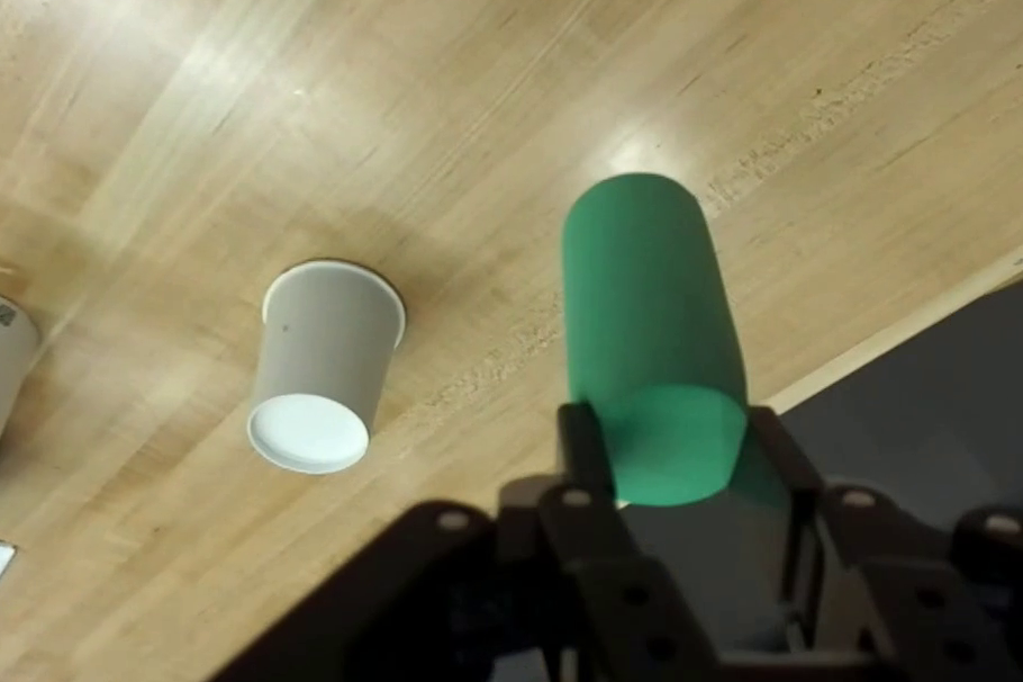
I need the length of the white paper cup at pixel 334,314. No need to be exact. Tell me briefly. 11cm or so.
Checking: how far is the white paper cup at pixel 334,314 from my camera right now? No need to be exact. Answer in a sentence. Its depth is about 42cm.
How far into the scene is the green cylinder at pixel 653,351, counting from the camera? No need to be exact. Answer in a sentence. The depth is 16cm.
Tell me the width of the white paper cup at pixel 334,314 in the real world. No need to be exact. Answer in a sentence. I'd put it at 6cm.
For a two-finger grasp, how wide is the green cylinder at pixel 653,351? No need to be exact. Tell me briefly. Probably around 4cm.
